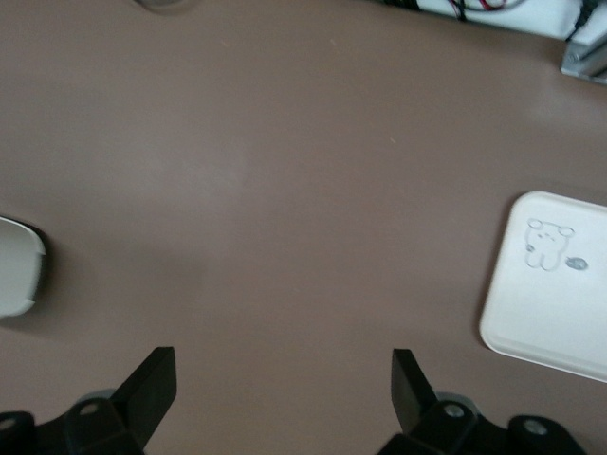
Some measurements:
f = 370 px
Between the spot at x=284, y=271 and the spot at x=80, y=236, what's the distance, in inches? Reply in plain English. The distance separating the spot at x=284, y=271 and the spot at x=80, y=236 is roughly 12 in.
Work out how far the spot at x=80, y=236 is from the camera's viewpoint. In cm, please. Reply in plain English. The spot at x=80, y=236 appears at a camera distance of 54 cm.
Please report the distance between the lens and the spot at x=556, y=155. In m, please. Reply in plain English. The z-distance from the camera to the spot at x=556, y=155 is 0.49 m.
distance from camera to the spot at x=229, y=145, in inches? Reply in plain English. The range from the camera to the spot at x=229, y=145 is 20 in.
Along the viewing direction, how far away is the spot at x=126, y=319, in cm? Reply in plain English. The estimated depth of the spot at x=126, y=319 from the camera is 53 cm.
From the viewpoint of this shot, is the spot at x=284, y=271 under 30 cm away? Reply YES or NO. NO
